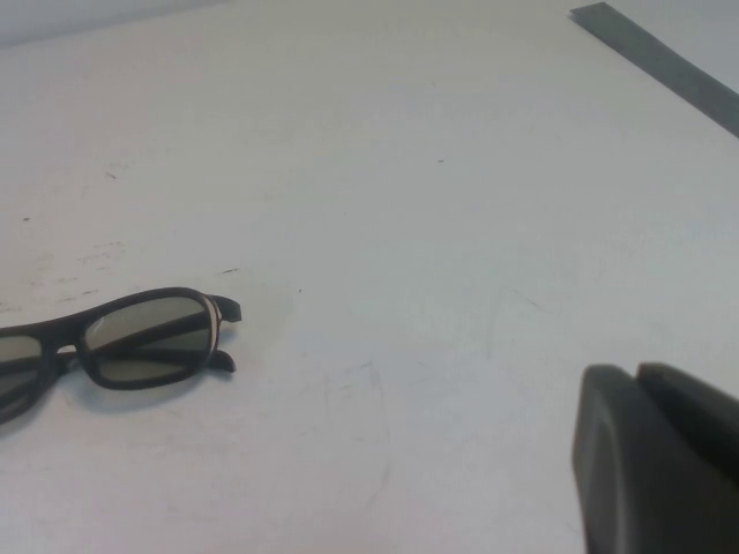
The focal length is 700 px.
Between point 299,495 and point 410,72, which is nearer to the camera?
point 299,495

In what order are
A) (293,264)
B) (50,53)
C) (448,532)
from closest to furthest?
(448,532)
(293,264)
(50,53)

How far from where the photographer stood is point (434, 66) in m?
0.539

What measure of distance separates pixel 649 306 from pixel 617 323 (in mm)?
20

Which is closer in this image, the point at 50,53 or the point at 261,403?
the point at 261,403

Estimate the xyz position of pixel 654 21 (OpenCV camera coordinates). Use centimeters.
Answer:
(22.2, -21.0, 54.8)

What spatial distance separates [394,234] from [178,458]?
0.173 m

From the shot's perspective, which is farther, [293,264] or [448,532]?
[293,264]

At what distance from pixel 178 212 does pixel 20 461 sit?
0.179 m

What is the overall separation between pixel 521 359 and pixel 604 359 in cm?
3.8

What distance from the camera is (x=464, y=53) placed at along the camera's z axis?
0.546 m

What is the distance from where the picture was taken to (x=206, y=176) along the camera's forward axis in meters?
0.472

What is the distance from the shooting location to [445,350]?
34.4cm

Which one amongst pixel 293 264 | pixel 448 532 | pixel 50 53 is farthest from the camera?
pixel 50 53

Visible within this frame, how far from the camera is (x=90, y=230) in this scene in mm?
444

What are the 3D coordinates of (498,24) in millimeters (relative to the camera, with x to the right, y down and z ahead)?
(106, -217, 573)

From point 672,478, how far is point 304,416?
256mm

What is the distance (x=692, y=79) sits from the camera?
48.4 cm

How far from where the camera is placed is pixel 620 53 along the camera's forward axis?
1.706 feet

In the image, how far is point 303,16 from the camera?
24.64 inches

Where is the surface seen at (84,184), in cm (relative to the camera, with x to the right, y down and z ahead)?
(-19.2, -7.4, 48.1)

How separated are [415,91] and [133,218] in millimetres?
221

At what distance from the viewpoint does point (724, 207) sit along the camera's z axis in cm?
38.8
